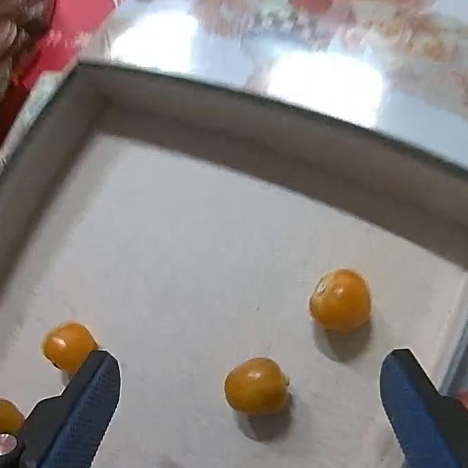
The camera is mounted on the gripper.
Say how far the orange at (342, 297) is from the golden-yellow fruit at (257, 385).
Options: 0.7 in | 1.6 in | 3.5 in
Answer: 1.6 in
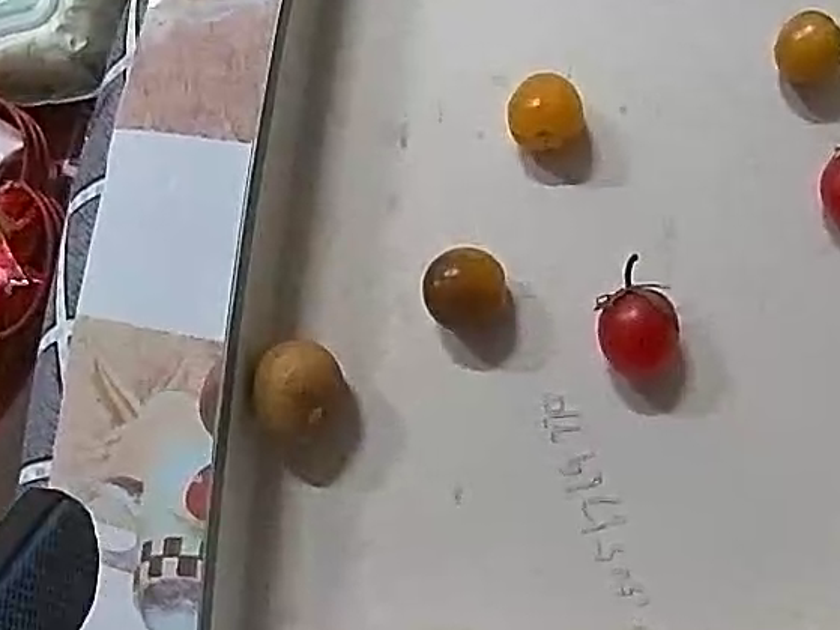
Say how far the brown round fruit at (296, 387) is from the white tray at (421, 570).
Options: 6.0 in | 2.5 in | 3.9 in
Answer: 2.5 in
